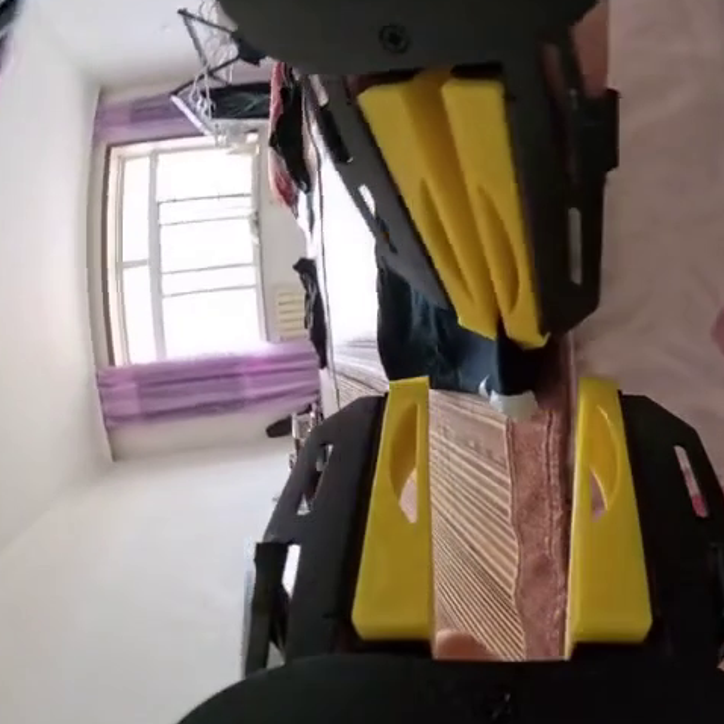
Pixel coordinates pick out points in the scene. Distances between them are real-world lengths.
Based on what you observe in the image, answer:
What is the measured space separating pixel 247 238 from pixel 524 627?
4.952 metres

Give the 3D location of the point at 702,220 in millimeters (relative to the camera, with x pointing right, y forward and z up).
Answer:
(188, 183, 87)

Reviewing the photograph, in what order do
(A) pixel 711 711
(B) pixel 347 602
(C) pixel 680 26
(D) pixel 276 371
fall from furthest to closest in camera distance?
(D) pixel 276 371, (C) pixel 680 26, (B) pixel 347 602, (A) pixel 711 711

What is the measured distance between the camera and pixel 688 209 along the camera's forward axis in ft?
0.607

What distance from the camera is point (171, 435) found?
4.600 metres

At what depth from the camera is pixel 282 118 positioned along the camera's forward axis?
4.919 feet

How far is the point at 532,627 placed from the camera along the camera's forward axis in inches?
12.51

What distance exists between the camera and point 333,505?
3.37 inches

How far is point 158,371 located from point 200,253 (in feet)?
4.423

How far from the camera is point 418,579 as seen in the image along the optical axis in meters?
0.069

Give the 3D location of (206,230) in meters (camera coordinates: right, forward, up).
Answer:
(-1.810, 4.710, 1.446)

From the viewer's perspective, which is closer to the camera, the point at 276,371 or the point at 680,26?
the point at 680,26

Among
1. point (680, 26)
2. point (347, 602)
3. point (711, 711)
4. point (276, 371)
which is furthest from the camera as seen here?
point (276, 371)

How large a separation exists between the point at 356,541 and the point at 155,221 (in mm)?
5405

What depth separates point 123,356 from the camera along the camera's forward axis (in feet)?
15.445

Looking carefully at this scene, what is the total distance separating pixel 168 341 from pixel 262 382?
123.5 cm

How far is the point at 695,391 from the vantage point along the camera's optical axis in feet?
0.643

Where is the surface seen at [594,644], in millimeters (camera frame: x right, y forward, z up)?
(34, 51, -46)

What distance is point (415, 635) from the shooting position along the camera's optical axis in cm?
6.1

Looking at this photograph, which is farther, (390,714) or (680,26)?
(680,26)

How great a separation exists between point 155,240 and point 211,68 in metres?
2.131

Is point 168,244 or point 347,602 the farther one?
point 168,244

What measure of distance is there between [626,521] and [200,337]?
16.671 feet
